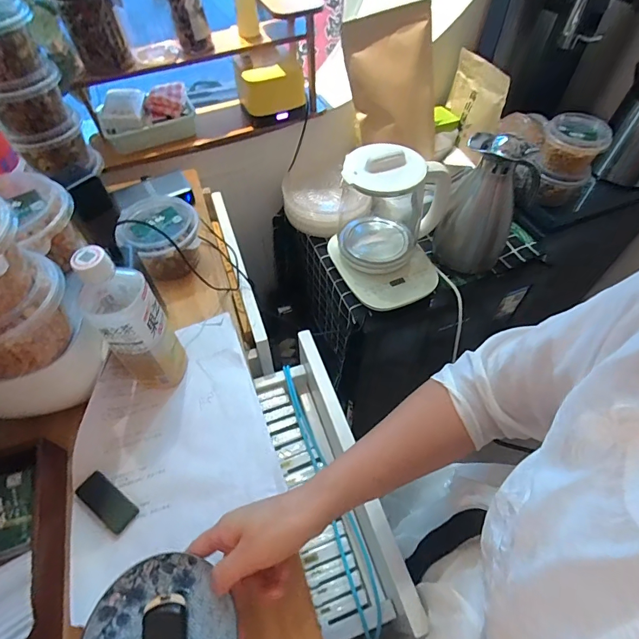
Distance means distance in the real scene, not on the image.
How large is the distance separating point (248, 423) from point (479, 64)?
793 millimetres

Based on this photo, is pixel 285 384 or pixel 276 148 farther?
pixel 276 148

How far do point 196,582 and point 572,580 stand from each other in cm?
30.0

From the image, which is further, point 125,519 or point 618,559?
point 125,519

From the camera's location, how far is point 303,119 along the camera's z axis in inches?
31.61

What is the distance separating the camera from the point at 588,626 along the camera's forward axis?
0.168 metres

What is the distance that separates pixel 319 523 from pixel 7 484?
306mm

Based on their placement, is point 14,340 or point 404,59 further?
point 404,59

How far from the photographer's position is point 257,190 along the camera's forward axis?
933 mm

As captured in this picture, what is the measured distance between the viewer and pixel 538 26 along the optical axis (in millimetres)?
778

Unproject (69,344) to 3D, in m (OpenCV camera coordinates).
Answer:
(-0.252, 0.025, 0.400)

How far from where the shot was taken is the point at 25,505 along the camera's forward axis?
1.250ft

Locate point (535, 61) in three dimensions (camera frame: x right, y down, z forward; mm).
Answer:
(458, -548, 841)

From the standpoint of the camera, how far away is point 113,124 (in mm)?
703

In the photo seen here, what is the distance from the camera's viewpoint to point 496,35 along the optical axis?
847 mm

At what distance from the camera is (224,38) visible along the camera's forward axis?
70.8 cm

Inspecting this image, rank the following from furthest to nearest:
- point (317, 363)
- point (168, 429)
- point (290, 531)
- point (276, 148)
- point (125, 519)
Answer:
point (276, 148)
point (317, 363)
point (168, 429)
point (125, 519)
point (290, 531)

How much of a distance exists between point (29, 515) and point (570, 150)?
0.948 m

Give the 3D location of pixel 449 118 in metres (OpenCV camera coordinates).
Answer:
(0.280, -0.431, 0.851)

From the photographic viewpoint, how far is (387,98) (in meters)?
0.742

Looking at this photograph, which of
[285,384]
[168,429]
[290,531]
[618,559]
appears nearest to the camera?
[618,559]

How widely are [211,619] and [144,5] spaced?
2.726ft

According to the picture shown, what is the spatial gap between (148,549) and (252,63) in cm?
77.4
